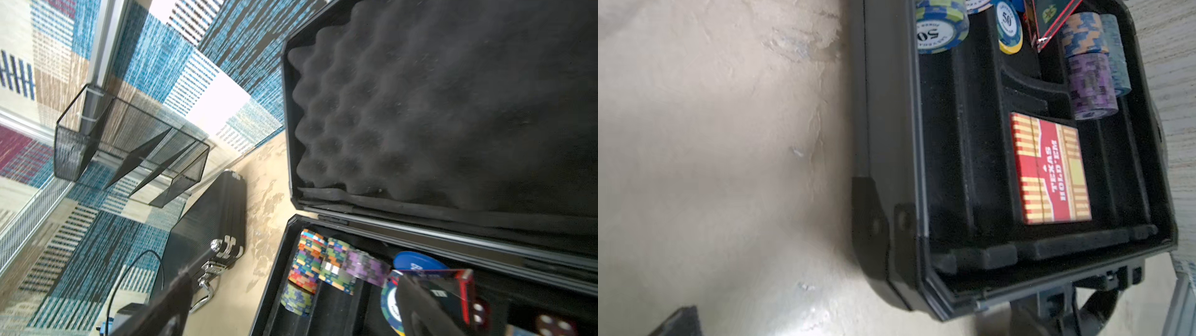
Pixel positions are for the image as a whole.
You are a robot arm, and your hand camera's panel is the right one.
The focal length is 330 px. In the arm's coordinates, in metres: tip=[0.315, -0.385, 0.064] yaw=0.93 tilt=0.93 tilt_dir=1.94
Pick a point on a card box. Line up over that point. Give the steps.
Card box: at (1052, 170)
Where the gripper would land: (792, 296)
Offset right in the image ≈ 0.178 m
Offset up in the image ≈ 0.061 m
Image right, in the arm's axes = (cos(yaw), sin(yaw)) = (cos(0.93), sin(0.93)) = (0.598, 0.802)
Image up, in the arm's axes = (-sin(yaw), cos(yaw)) = (-0.802, 0.598)
Move = offset right * image right + offset up * image up = 0.178 * (0.598, 0.802) + 0.061 * (-0.802, 0.598) = (0.058, 0.179) m
Goal = tip + move = (0.315, -0.385) + (0.058, 0.179) = (0.373, -0.206) m
Length of the move = sqrt(0.058^2 + 0.179^2) = 0.188 m
Lined up already (within 0.02 m)? 0.188 >= 0.02, so no
